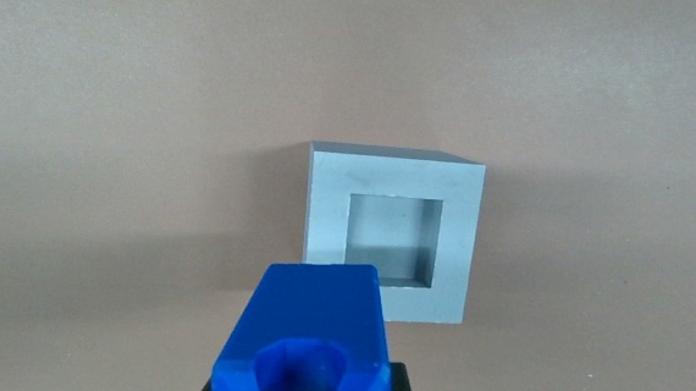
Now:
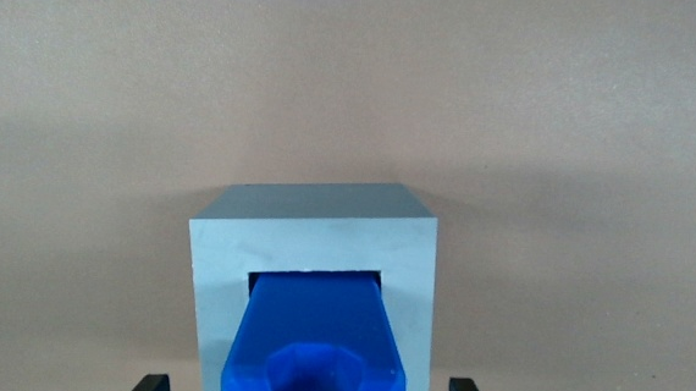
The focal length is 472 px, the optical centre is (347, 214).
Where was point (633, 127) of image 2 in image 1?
[599, 82]
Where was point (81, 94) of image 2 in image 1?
[175, 72]
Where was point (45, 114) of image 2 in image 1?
[147, 89]
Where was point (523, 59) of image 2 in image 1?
[515, 32]
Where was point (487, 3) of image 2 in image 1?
out of view
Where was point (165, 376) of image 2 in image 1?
on the gripper
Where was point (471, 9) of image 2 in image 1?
out of view
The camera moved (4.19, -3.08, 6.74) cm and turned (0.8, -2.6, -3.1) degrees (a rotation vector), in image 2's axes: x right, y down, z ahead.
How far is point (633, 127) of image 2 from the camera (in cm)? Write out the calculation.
Match in image 1: (599, 82)
Lens distortion: small
Without the rotation = (599, 82) rotated by (-0.8, 2.6, 3.1) degrees = (633, 100)
Shift in y = 100 - 127 = -27 px
Pixels from centre = 100 - 214 = -114 px
Depth = (focal length * move down - pixels from centre * move ahead) / shift = (472 * (-3.08) - (-114) * 6.74) / (-27) = (-1453.76 - (-768.36)) / (-27) = -685.4 / (-27) = 25.4 cm
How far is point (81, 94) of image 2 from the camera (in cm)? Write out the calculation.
Match in image 1: (175, 72)
Lens distortion: small
Without the rotation = (175, 72) rotated by (-0.8, 2.6, 3.1) degrees = (207, 73)
Shift in x = 207 - 81 = 126 px
Pixels from centre = 207 - 347 = -140 px
Depth = (focal length * move right - pixels from centre * move ahead) / shift = (472 * 4.19 - (-140) * 6.74) / 126 = (1977.68 - (-943.6)) / 126 = 2921.28 / 126 = 23.2 cm
